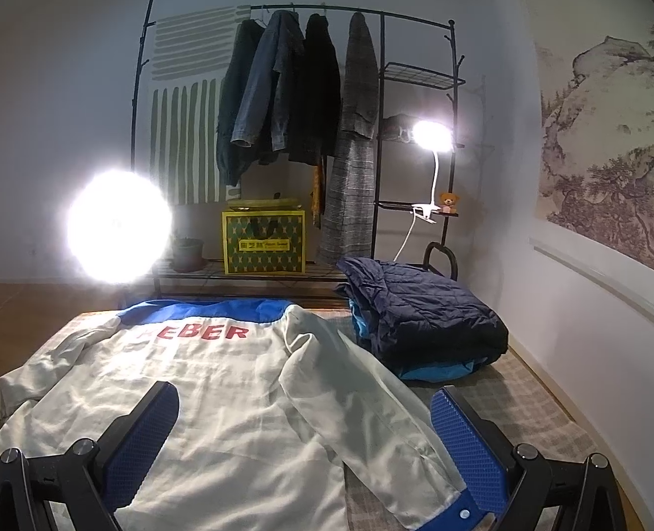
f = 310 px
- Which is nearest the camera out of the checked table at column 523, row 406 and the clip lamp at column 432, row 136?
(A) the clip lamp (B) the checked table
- B
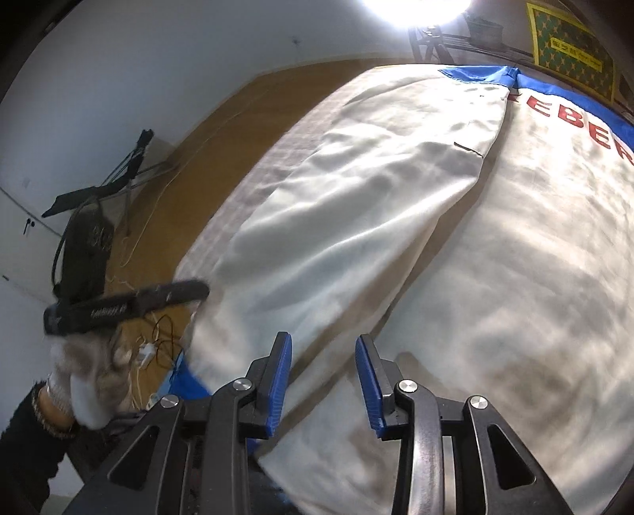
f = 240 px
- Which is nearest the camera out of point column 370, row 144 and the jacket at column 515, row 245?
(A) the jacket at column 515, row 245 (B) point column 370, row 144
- A
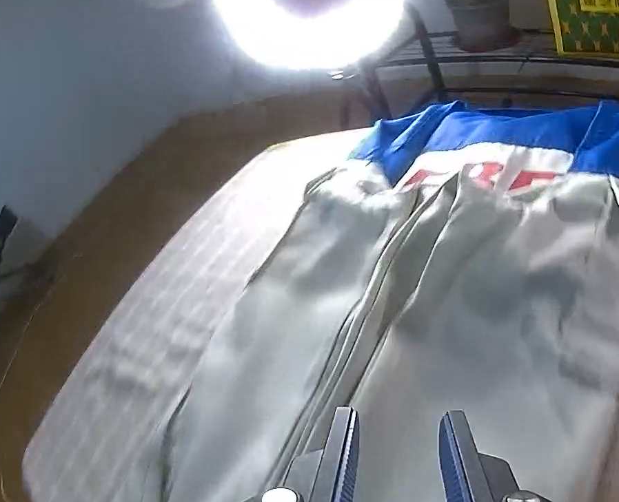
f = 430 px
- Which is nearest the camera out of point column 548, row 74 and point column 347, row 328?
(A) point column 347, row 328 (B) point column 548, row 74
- A
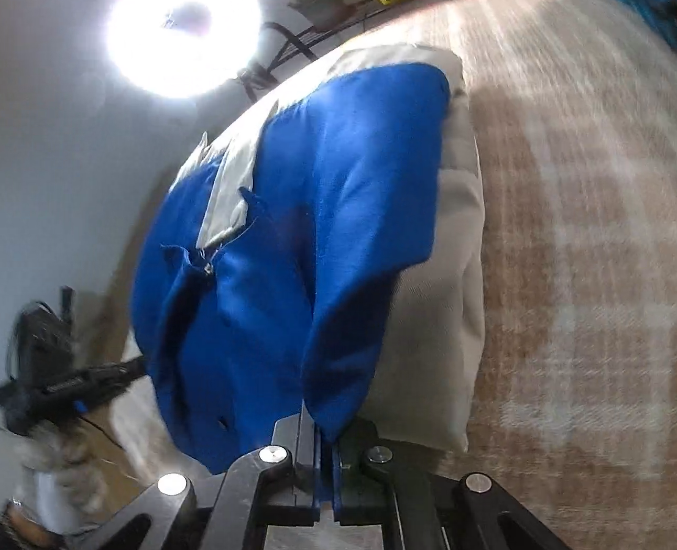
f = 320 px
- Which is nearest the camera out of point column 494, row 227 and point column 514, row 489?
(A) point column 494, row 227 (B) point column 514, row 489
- B
